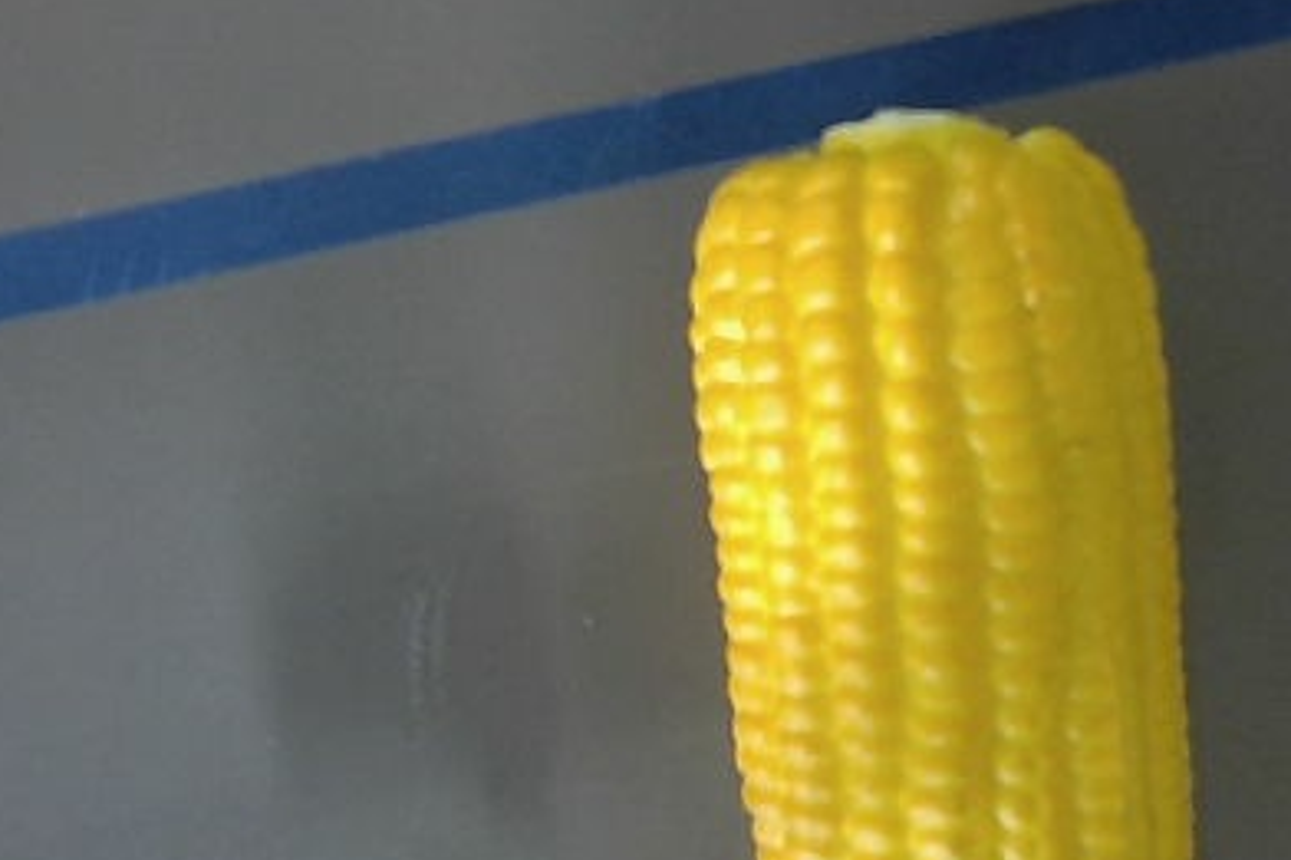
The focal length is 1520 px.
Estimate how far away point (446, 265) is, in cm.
18.5
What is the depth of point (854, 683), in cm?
15.2
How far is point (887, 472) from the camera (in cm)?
14.8
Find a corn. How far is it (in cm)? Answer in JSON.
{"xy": [933, 400], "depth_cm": 14.7}
